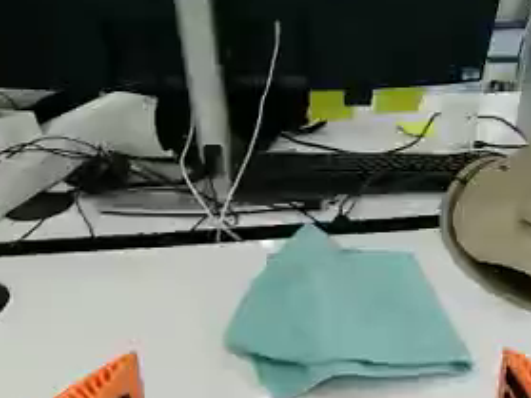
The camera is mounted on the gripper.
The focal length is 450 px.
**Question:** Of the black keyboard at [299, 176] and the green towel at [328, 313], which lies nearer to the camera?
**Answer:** The nearer to the camera, of the black keyboard at [299, 176] and the green towel at [328, 313], is the green towel.

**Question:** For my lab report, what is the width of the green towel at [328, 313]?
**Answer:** The green towel at [328, 313] is roughly 20.7 cm across.

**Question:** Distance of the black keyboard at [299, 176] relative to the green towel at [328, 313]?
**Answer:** As the crow flies, the green towel at [328, 313] to the black keyboard at [299, 176] is 30.3 cm.

